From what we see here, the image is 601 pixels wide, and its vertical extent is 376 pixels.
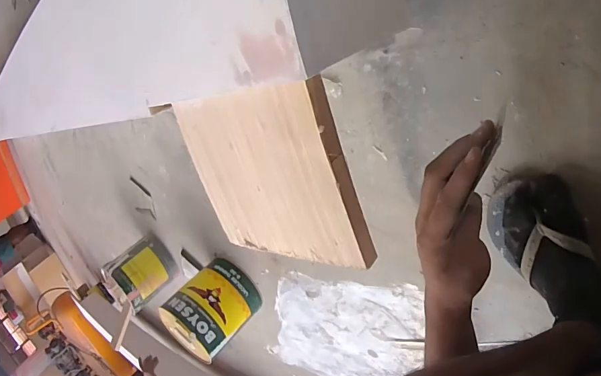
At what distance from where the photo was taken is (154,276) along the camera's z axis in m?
1.18

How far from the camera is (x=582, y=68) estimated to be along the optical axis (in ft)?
1.03

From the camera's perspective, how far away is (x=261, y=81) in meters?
0.24

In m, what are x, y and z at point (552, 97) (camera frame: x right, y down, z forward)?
(0.249, -0.088, 0.350)

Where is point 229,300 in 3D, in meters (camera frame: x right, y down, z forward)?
(-0.169, 0.249, 0.895)

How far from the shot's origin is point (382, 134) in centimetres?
50.9

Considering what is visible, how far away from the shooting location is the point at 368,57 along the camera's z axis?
464mm

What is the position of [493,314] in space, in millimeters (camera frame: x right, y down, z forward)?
(274, 200, 550)

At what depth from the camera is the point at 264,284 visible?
93.8cm

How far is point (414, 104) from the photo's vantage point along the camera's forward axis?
1.510ft

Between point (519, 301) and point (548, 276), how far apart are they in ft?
0.41

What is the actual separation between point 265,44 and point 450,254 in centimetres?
20.3

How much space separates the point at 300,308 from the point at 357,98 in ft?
1.82

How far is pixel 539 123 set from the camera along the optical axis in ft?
1.22

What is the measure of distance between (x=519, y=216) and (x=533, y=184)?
0.04 metres

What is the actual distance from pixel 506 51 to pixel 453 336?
0.28 metres

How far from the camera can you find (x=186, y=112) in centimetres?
35.5
